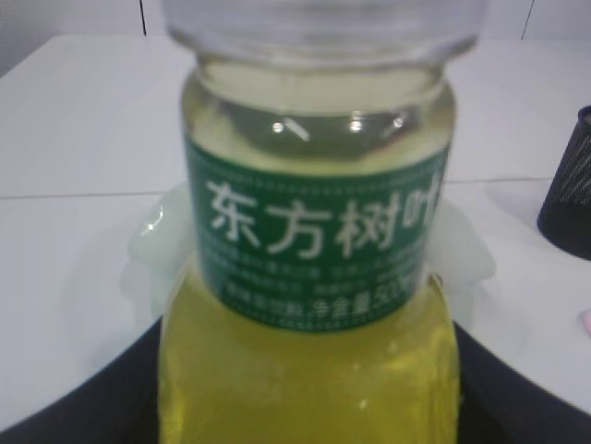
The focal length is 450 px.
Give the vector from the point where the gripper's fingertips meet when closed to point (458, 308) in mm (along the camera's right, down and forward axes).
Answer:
(110, 38, 195)

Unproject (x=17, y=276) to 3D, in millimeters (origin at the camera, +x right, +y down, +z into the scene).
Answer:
(-199, 49, 327)

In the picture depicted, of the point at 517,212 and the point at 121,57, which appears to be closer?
the point at 517,212

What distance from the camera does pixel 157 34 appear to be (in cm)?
89.5

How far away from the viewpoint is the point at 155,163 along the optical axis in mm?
474

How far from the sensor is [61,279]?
32.6 centimetres

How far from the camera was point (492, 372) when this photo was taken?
82 millimetres

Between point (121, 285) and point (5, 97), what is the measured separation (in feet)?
1.422

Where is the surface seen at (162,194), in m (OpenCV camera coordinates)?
(-0.124, -0.012, 0.424)

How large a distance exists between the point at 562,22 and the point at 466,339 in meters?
1.121

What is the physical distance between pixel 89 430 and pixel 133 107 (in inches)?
22.98

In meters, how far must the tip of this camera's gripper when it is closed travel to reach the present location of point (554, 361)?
0.232

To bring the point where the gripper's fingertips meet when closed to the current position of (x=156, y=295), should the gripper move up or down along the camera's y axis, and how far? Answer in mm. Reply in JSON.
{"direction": "down", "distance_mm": 29}

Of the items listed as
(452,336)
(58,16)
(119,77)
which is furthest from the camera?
(58,16)

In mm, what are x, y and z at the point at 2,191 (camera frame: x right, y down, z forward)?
(-269, -14, 419)

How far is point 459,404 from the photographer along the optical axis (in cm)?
8.2

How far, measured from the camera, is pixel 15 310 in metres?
0.301

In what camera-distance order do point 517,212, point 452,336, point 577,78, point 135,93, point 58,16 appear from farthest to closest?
point 58,16, point 577,78, point 135,93, point 517,212, point 452,336

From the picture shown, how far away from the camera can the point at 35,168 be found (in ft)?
1.496

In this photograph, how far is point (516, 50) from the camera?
0.900 meters

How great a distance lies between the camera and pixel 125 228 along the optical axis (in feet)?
1.247

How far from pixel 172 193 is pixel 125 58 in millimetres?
526

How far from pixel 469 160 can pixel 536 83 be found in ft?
1.102

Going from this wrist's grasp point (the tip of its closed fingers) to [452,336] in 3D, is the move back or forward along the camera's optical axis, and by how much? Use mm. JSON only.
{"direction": "back", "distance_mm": 26}

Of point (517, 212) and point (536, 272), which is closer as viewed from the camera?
point (536, 272)

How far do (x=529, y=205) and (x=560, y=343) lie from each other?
172mm
